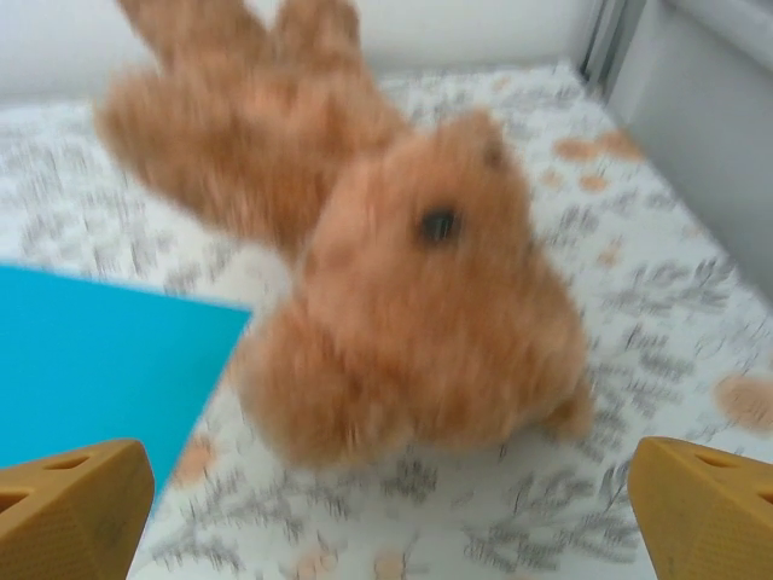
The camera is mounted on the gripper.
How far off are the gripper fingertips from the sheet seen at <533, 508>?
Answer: 12.2 cm
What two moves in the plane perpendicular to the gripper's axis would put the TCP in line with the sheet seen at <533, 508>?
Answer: right 5.7 cm, down 8.9 cm
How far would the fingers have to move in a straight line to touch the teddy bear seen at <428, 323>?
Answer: 5.5 cm
